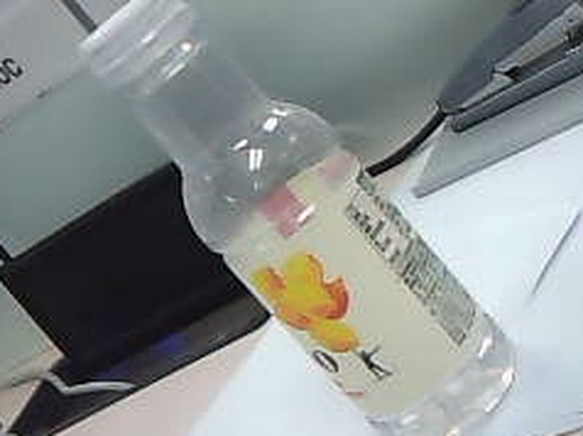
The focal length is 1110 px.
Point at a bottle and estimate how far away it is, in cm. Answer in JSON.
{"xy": [319, 255], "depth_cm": 39.7}
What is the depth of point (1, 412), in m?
0.851
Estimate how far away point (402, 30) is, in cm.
70.1
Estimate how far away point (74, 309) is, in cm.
81.9
